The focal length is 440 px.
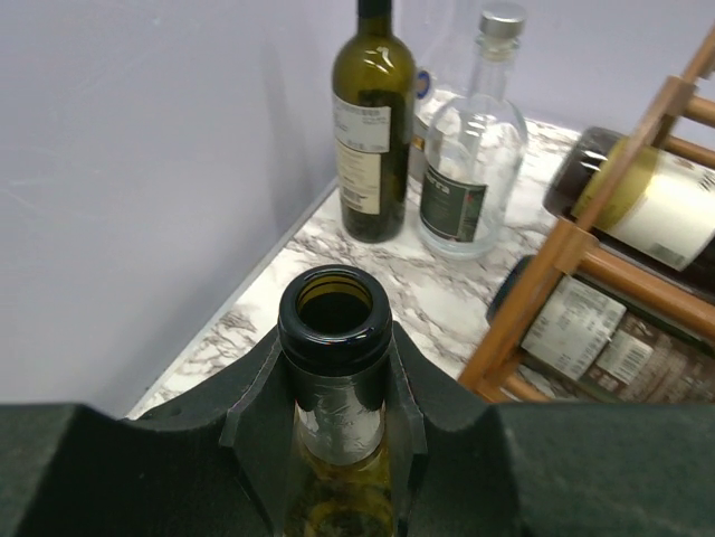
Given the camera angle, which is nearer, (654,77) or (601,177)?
(601,177)

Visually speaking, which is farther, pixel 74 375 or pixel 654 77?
pixel 654 77

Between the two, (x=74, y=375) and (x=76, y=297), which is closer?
(x=76, y=297)

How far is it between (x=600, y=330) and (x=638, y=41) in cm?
41.8

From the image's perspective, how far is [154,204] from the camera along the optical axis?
36.0 cm

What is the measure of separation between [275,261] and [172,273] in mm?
116

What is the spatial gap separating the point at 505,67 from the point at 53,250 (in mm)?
358

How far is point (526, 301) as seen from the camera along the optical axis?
20.3 centimetres

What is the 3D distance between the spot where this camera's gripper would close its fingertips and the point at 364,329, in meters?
0.048

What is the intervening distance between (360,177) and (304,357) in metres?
0.338

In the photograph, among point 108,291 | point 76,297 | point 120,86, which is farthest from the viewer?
point 108,291

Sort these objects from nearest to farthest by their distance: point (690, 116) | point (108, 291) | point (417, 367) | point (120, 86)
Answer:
point (417, 367)
point (690, 116)
point (120, 86)
point (108, 291)

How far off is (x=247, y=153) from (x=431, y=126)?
0.604 feet

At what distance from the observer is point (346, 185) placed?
1.450 feet

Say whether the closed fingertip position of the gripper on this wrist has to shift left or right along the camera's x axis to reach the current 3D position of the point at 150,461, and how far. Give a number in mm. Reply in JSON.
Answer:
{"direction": "left", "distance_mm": 16}

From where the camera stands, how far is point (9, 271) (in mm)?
277

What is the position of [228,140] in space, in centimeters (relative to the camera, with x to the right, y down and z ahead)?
(-12.4, -12.5, 40.8)

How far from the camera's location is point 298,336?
101mm

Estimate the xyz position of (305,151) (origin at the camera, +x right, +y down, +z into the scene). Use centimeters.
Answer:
(-6.9, -15.0, 53.8)

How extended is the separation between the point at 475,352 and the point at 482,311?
0.242 meters

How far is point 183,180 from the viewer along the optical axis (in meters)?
0.379

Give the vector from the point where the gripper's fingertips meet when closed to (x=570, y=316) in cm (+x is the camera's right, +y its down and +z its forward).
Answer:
(15.7, 1.1, 16.4)

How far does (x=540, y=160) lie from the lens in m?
0.584

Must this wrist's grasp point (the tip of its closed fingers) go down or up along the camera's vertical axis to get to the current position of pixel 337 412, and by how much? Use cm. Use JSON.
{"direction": "down", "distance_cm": 1.9}

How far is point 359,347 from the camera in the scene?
101 mm

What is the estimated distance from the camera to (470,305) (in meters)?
0.451

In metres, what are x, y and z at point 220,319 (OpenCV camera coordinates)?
(-0.145, 0.047, 0.451)
